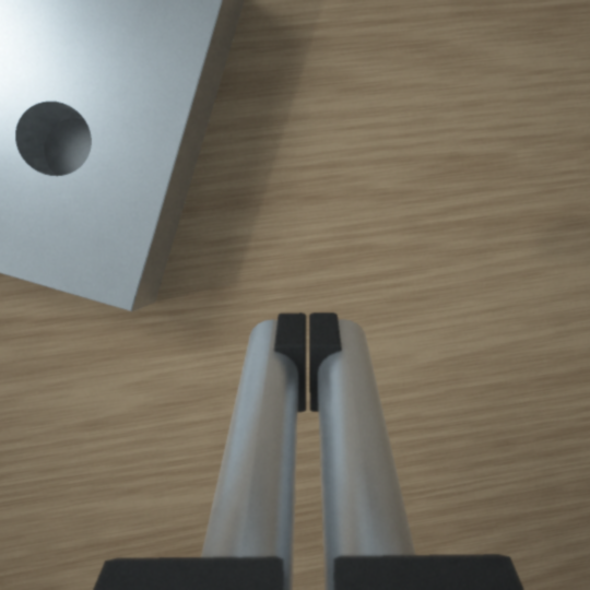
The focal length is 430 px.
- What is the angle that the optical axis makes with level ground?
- 84°
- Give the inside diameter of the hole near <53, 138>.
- 3.2 cm
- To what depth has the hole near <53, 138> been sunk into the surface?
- 2.4 cm
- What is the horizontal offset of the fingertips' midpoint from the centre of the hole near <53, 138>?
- 13.1 cm
